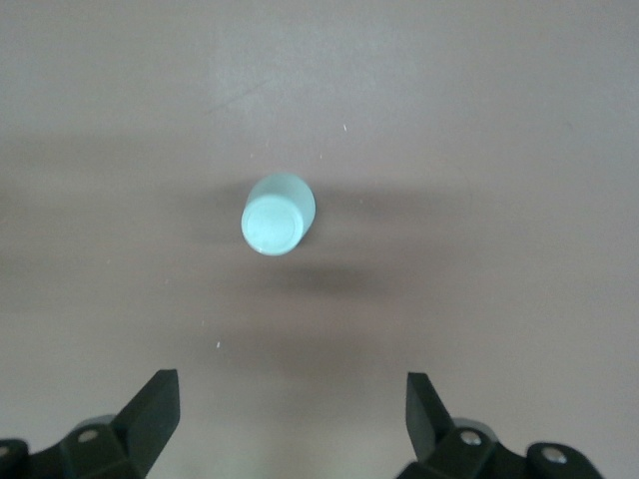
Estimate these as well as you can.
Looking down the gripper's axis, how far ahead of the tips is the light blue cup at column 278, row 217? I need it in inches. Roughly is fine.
7 in
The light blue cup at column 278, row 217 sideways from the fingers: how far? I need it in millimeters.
26 mm to the left
